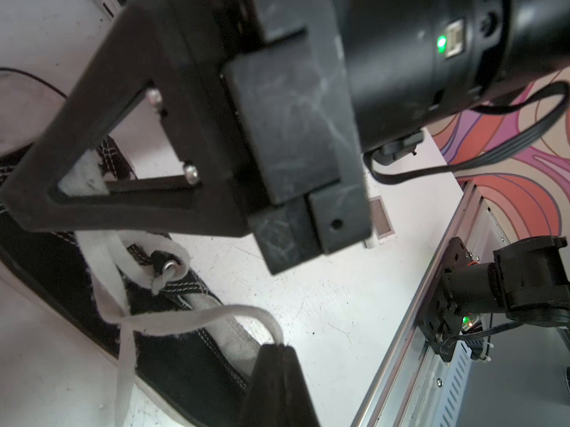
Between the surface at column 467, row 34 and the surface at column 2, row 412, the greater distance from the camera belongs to the surface at column 2, row 412.
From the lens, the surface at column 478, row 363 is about 39.1 cm away.
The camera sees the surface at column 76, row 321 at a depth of 14.0 cm.
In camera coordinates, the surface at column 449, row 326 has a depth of 35.3 cm.
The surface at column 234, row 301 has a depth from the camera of 21.8 cm.
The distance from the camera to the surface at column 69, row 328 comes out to 15.5 cm.
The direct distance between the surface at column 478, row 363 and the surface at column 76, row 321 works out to 49.2 cm.
